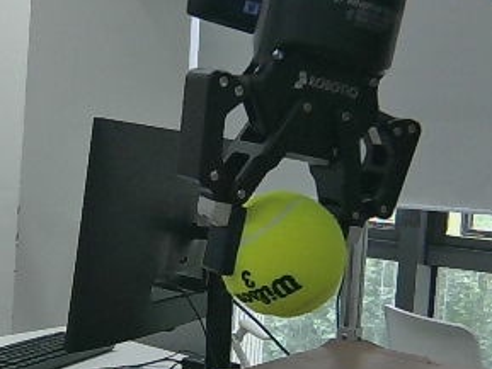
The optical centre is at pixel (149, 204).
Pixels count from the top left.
quick one: x, y, z of the monitor from the camera in cm? axes x right, y down, z forward.
-1.4, 12.1, 118.3
With axes x right, y down, z forward, give the vector in cm that goes from the camera to the ball.
7.2, 2.6, 39.9
